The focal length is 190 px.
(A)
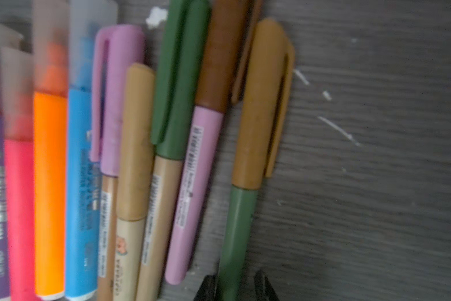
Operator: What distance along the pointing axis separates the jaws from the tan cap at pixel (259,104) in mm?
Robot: 15 mm
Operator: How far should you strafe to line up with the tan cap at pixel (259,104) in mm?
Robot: right 9 mm
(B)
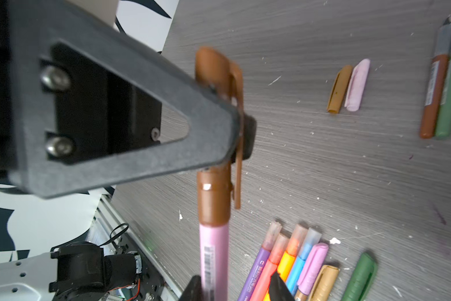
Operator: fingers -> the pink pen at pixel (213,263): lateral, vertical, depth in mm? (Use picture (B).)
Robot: left 9 mm / up 24 mm / back 8 mm
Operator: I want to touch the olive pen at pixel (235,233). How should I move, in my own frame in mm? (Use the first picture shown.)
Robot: left 0 mm / up 29 mm / forward 2 mm
